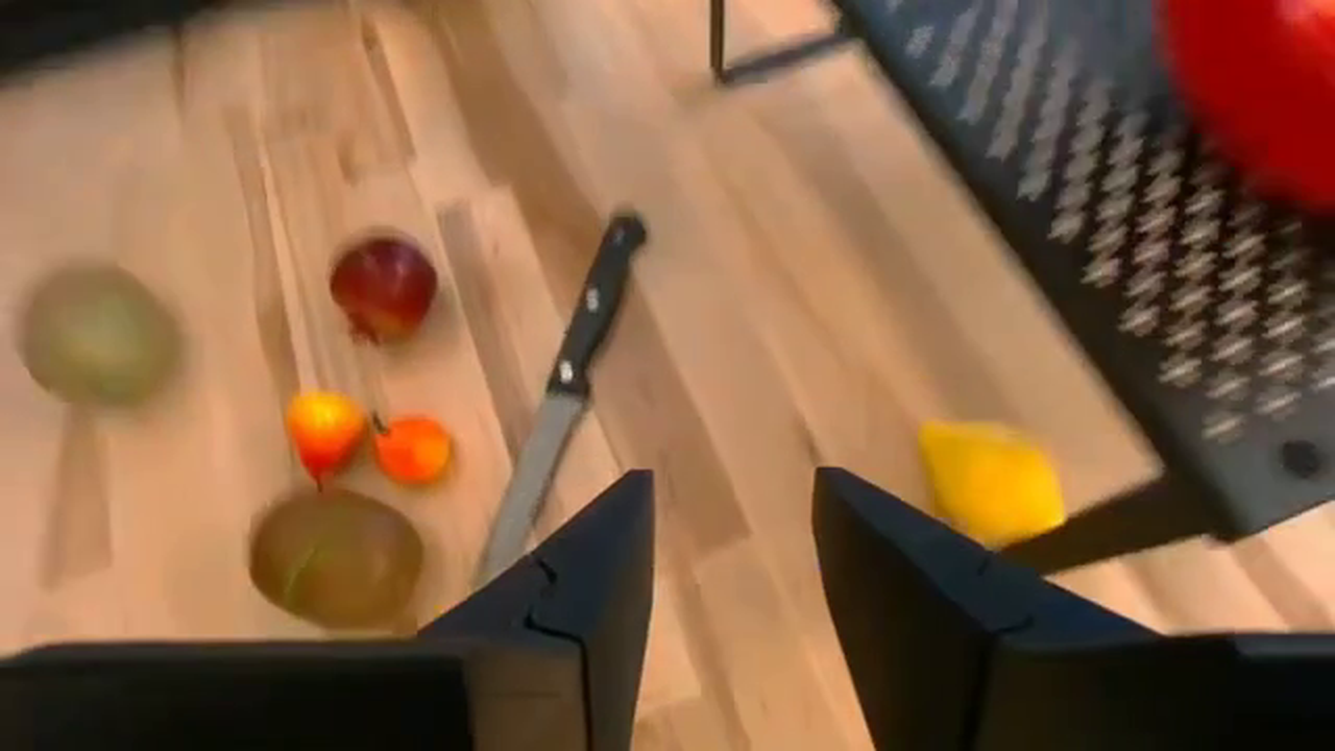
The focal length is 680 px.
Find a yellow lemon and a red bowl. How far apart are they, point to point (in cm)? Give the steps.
Yellow lemon: at (989, 470), depth ~ 26.4 cm
Red bowl: at (1248, 49), depth ~ 15.5 cm
Difference across the image ~ 11.3 cm
Depth difference = 26.4 - 15.5 = 10.9 cm
Straight-line distance = sqrt(difference across the image**2 + depth difference**2) = sqrt(11.3**2 + 10.9**2) = 15.7 cm
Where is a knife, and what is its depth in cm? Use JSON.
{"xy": [564, 405], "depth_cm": 31.6}
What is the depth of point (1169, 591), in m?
0.274
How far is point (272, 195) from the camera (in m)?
0.387
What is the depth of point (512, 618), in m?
0.060
